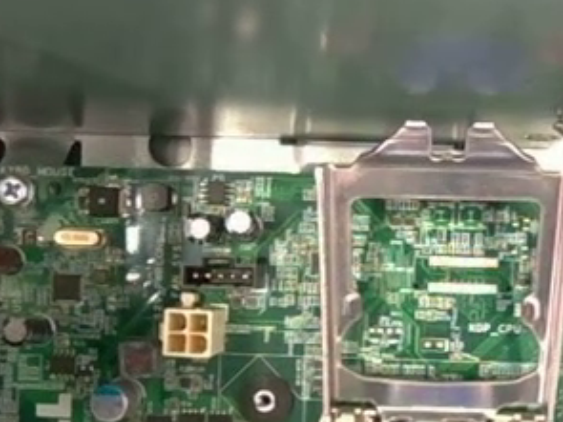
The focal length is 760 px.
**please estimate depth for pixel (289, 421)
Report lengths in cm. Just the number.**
16.4

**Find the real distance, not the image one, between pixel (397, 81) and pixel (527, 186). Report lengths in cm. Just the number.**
3.9

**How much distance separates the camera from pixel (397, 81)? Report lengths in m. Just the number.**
0.116

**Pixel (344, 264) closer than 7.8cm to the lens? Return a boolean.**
false

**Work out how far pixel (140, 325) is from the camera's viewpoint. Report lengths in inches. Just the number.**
6.7

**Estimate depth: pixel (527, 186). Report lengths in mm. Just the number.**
138

